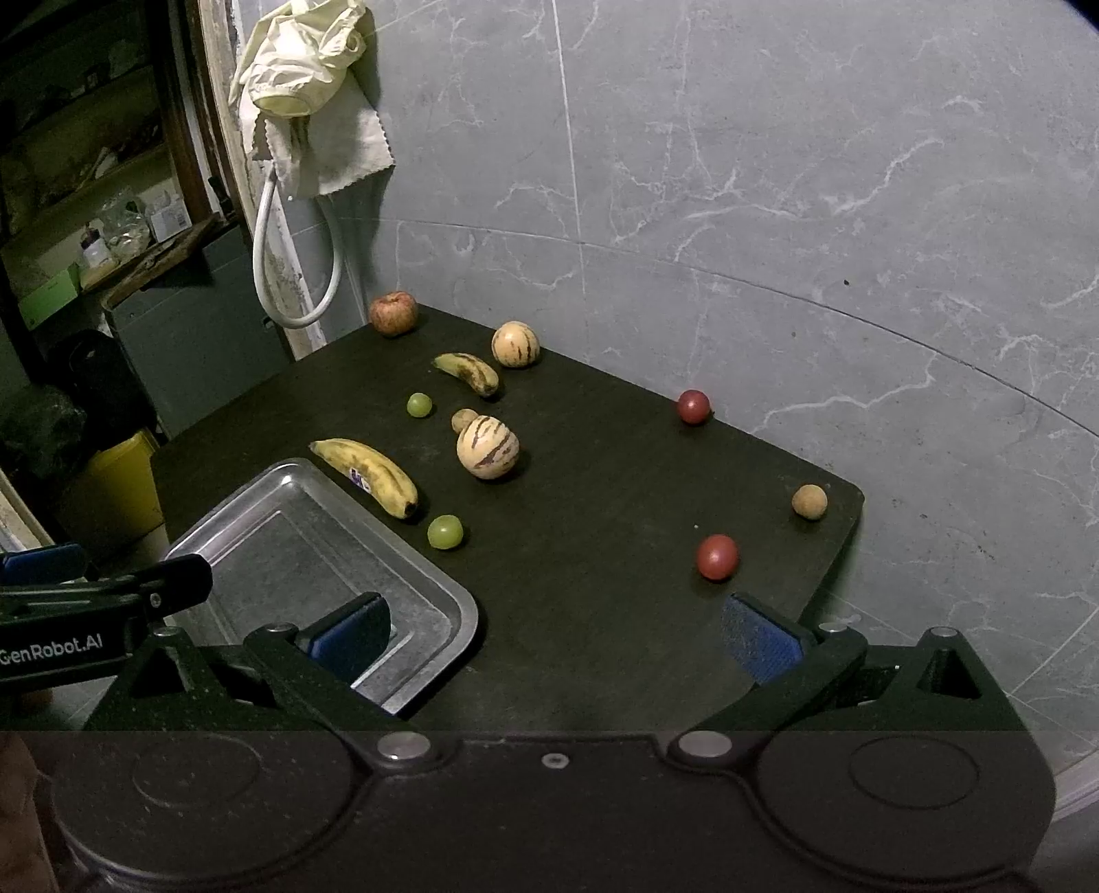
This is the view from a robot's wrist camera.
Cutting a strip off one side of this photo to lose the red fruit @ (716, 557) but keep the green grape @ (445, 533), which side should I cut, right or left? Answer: right
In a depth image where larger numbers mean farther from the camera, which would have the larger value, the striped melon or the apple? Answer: the apple
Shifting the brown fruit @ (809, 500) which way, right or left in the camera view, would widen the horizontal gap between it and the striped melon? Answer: right
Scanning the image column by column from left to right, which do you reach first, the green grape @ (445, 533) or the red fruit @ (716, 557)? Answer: the green grape
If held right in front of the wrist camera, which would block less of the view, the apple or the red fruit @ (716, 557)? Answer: the red fruit
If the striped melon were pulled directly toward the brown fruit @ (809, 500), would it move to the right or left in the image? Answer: right
